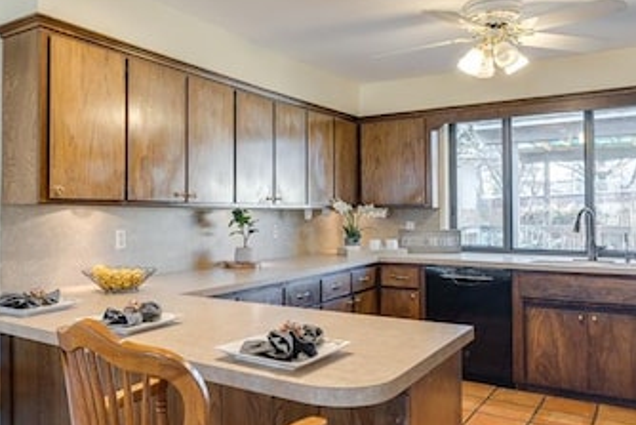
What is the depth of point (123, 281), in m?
2.865
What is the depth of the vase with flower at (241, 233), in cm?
401.2
